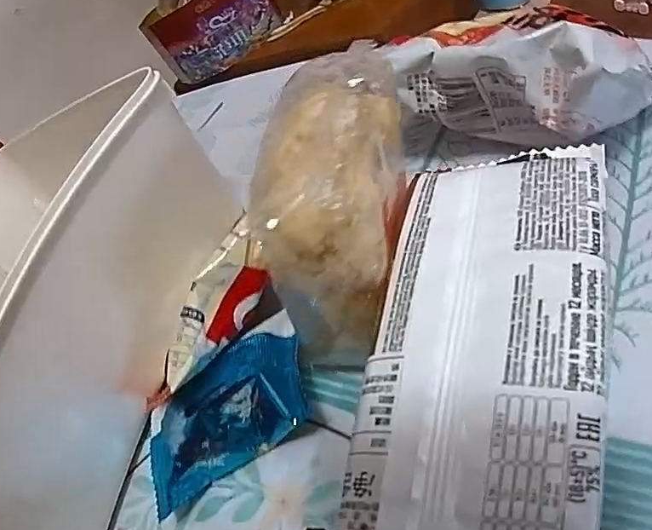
The spot at <475, 364> is how far from the camera?
Answer: 106 millimetres
Is the spot at <310, 111> in excess of 100 millimetres from the lens?
Answer: yes
Which one is closer to the lens, the spot at <576, 237> or the spot at <236, 158>, in this image?
Answer: the spot at <576, 237>
60 millimetres: is the spot at <391, 123> farther than that from the camera?
Answer: yes
which of the spot at <48, 285> and the spot at <127, 22> does the camera see from farther away
Answer: the spot at <127, 22>
